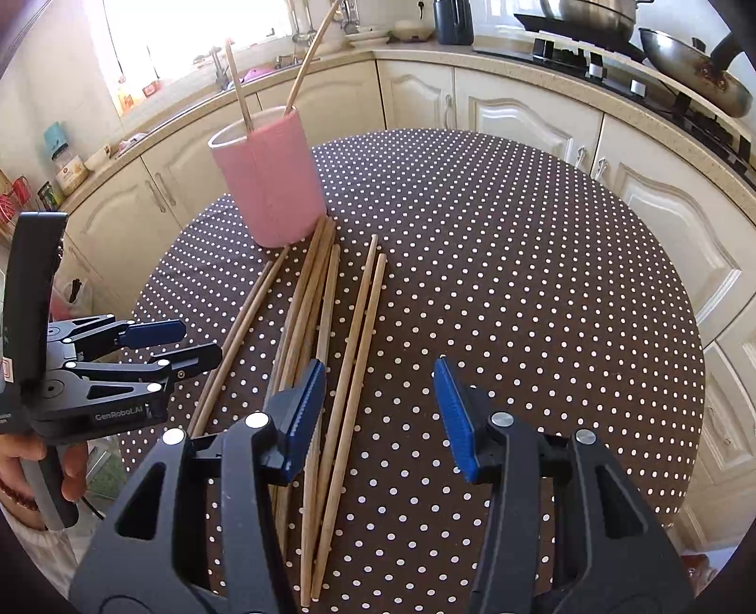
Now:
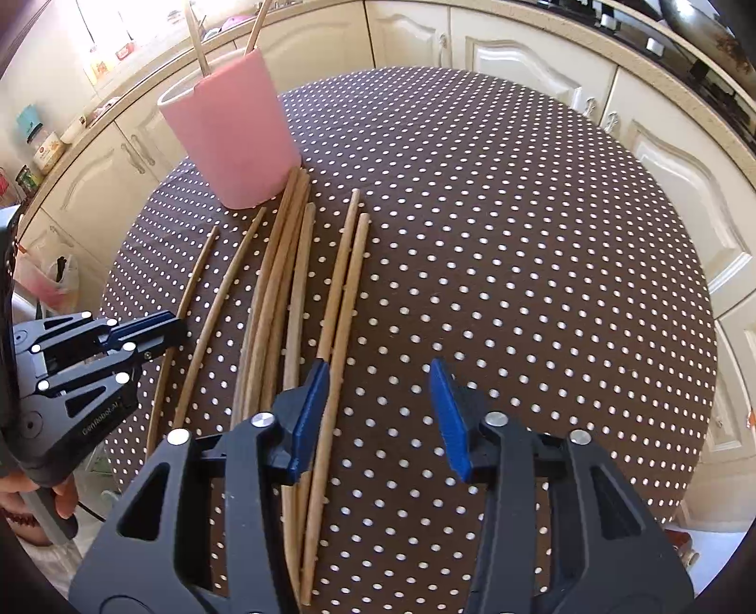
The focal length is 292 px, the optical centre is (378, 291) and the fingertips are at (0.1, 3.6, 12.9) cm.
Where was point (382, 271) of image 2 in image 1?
[397, 300]
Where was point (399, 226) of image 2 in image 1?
[411, 264]
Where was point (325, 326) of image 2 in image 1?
[349, 342]
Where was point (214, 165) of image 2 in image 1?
[254, 205]
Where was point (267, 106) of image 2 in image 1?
[303, 159]
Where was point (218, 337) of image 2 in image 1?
[251, 351]
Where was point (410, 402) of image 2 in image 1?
[421, 402]
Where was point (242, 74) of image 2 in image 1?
[287, 130]
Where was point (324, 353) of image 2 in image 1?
[348, 363]
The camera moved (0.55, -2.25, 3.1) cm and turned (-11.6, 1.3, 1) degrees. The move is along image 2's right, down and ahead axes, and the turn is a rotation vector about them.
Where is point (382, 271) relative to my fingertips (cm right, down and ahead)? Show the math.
Same point in image 1: (397, 300)
Lens distortion: small
With the camera's turn undone = (397, 300) rotated by (11.6, -1.3, -1) degrees = (390, 240)
Parallax in y = 240 - 271 = -31 px
Pixels from centre = 240 - 291 = -51 px
Depth = (focal length * move down - pixels from centre * move ahead) / parallax = (292 * (-2.25) - (-51) * 3.1) / (-31) = (-657 - (-158.1)) / (-31) = -498.9 / (-31) = 16.1 cm
Right of the camera = (x - centre x) * depth / focal length = (382 - 378) * 16.1 / 292 = 0.2 cm
Down from the camera = (y - centre y) * depth / focal length = (271 - 291) * 16.1 / 292 = -1.1 cm
Offset = (right, down, depth) - fingertips = (0.2, -1.1, 16.1) - (0.1, 3.6, 12.9) = (0.1, -4.7, 3.2) cm
Would closing now pinch that exact spot? no
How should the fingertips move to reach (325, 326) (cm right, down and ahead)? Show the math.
Same point in image 1: (349, 342)
Lens distortion: small
With the camera's turn undone = (349, 342) rotated by (11.6, -1.3, -1) degrees = (343, 283)
Parallax in y = 283 - 326 = -43 px
Pixels from centre = 283 - 291 = -8 px
Depth = (focal length * move down - pixels from centre * move ahead) / parallax = (292 * (-2.25) - (-8) * 3.1) / (-43) = (-657 - (-24.8)) / (-43) = -632.2 / (-43) = 14.7 cm
Right of the camera = (x - centre x) * depth / focal length = (325 - 378) * 14.7 / 292 = -2.7 cm
Down from the camera = (y - centre y) * depth / focal length = (326 - 291) * 14.7 / 292 = 1.8 cm
Offset = (right, down, depth) - fingertips = (-2.7, 1.8, 14.7) - (0.1, 3.6, 12.9) = (-2.8, -1.8, 1.8) cm
Would closing now pinch that exact spot? no
